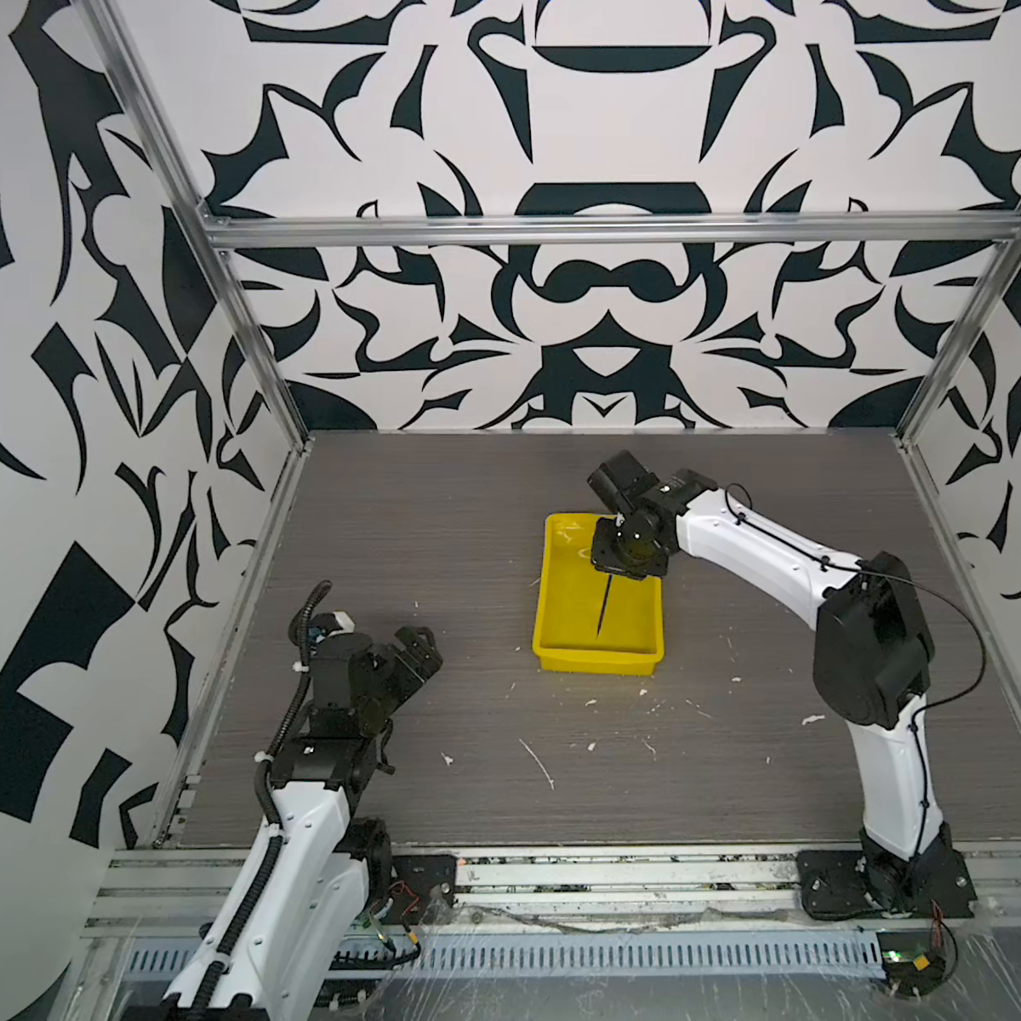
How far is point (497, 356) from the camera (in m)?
1.157
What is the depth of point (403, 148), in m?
0.882
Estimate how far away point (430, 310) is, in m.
1.083
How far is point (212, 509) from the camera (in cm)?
100.8
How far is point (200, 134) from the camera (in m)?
0.870
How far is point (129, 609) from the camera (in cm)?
82.4
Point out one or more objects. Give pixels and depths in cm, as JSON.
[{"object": "small electronics board with wires", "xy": [914, 960], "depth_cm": 71.6}]
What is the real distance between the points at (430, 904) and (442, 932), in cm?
3.2
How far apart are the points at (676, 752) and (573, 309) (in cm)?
71.0
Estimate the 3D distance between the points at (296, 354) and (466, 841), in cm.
85.0
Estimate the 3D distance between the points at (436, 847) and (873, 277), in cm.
104.8
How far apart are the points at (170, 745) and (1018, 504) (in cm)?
128.8
